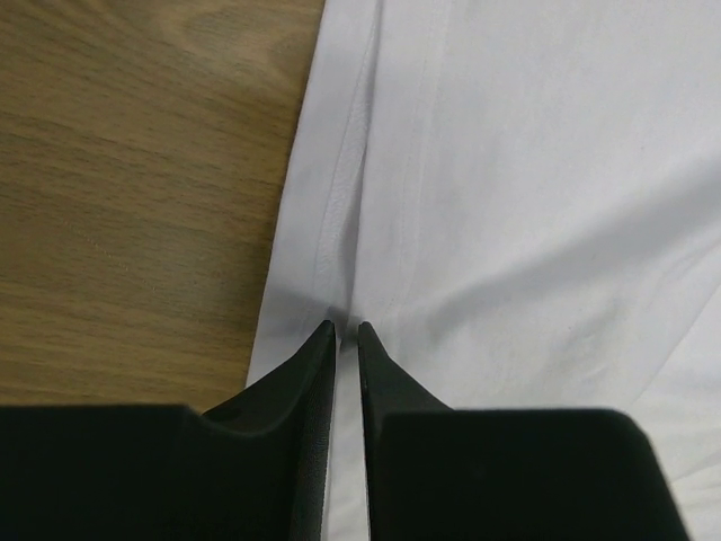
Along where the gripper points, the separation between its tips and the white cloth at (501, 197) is 3.7 cm.
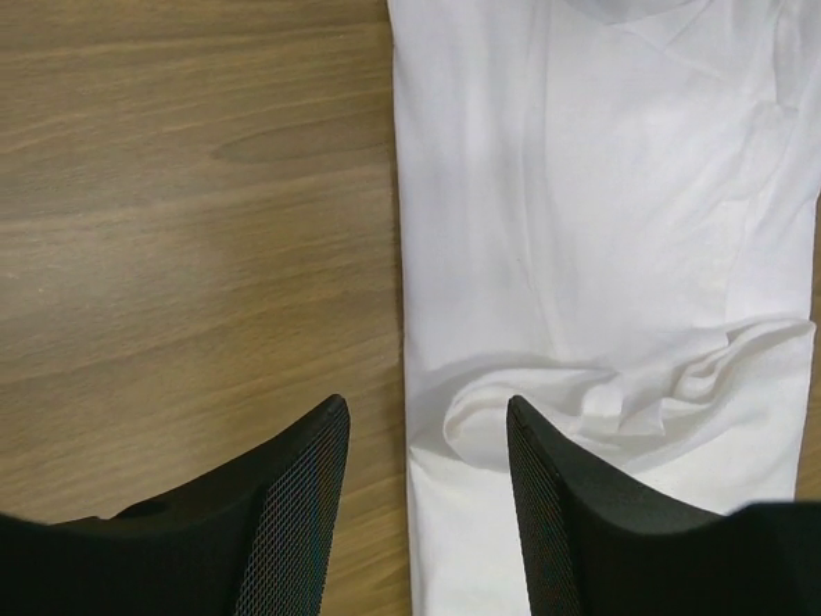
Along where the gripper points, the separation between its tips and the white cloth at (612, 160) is 16.4 cm.
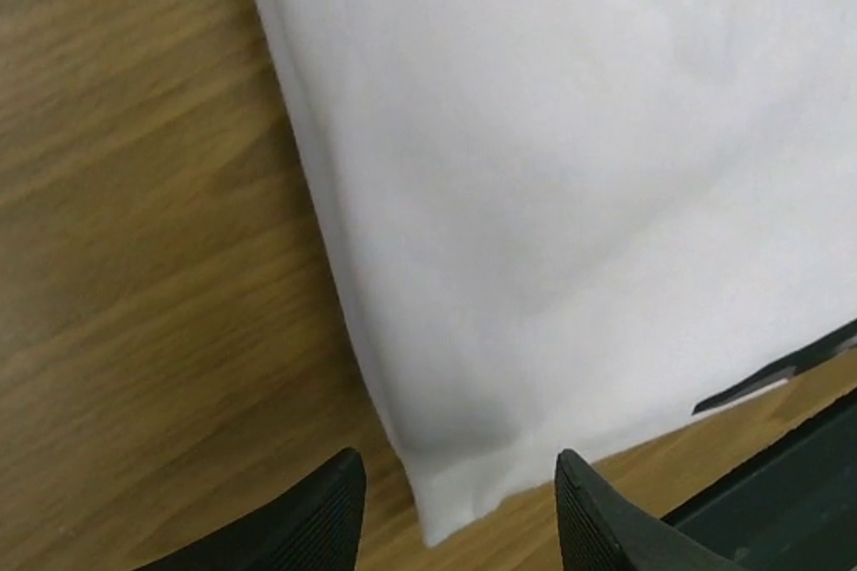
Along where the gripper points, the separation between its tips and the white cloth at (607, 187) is 4.3 cm.
